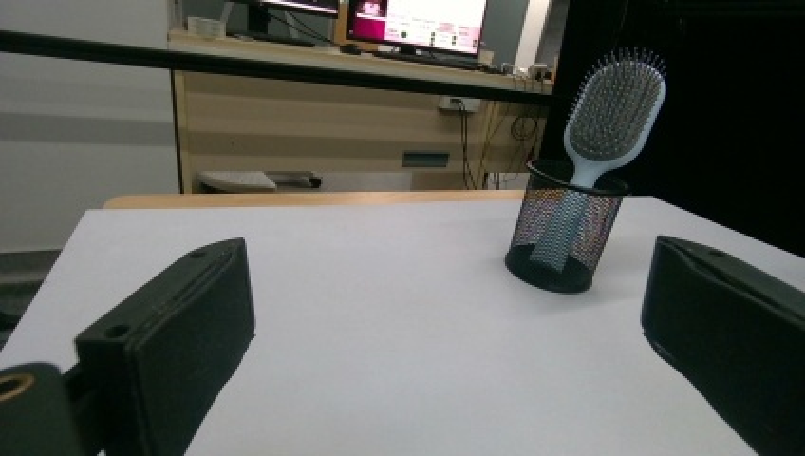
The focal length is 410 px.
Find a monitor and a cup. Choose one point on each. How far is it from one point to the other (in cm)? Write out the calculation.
Monitor: pixel (428, 25), depth: about 177.2 cm
Cup: pixel (566, 219), depth: about 33.7 cm
Gap in the image plane: about 86.6 cm
Depth gap = 177.2 - 33.7 = 143.5 cm
Straight-line distance = sqrt(gap in the image plane^2 + depth gap^2) = sqrt(86.6^2 + 143.5^2) = 167.6 cm
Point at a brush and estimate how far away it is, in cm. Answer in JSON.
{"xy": [621, 94], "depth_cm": 36.9}
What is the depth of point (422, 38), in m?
1.79
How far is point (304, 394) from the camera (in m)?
0.22
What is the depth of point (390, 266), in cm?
36.4
